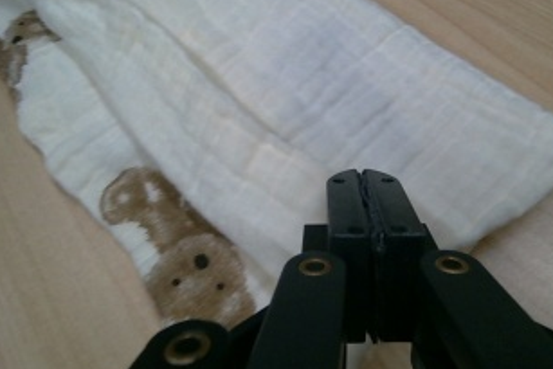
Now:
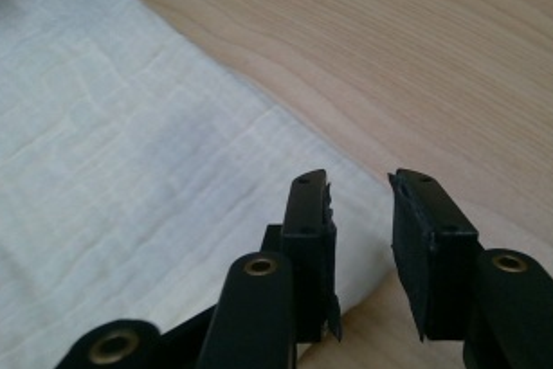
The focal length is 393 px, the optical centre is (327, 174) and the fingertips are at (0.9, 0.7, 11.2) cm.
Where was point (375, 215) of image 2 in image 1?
[531, 130]
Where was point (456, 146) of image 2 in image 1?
out of view
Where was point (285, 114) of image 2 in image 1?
[417, 33]
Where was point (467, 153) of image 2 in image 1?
out of view
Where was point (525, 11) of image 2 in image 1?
out of view
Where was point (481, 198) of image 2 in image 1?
out of view
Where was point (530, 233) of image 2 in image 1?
out of view
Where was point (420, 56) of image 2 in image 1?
out of view
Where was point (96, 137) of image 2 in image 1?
[220, 52]
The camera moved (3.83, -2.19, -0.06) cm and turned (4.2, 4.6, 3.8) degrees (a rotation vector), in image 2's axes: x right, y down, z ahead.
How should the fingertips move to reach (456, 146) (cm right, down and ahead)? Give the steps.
Match in image 1: out of view, so can't triangulate
Depth ≈ 15.7 cm
Right of the camera = (x - centre x) · depth / focal length = (456 - 327) · 15.7 / 393 = 5.2 cm
Down from the camera = (y - centre y) · depth / focal length = (146 - 174) · 15.7 / 393 = -1.1 cm
From the fingertips = (right, down, depth) - fingertips = (5.2, -1.1, 15.7) - (0.9, 0.7, 11.2) = (4.3, -1.8, 4.5) cm
Would the fingertips close on that exact spot? no
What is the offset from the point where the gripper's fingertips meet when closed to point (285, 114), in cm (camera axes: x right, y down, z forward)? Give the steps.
Match in image 1: (417, 33)
Lens distortion: small
Without the rotation = (417, 33) rotated by (-4.2, -4.6, -3.8) degrees = (374, 62)
Disparity in x = 374 - 285 = 89 px
Pixels from centre = 374 - 327 = 47 px
Depth = (focal length · move right - pixels from centre · move ahead) / disparity = (393 · 3.83 - 47 · (-0.06)) / 89 = (1505.19 - (-2.82)) / 89 = 1508.01 / 89 = 16.9 cm
Right of the camera = (x - centre x) · depth / focal length = (285 - 327) · 16.9 / 393 = -1.8 cm
Down from the camera = (y - centre y) · depth / focal length = (114 - 174) · 16.9 / 393 = -2.6 cm
From the fingertips = (right, down, depth) - fingertips = (-1.8, -2.6, 16.9) - (0.9, 0.7, 11.2) = (-2.7, -3.3, 5.7) cm
Would the fingertips close on that exact spot? no
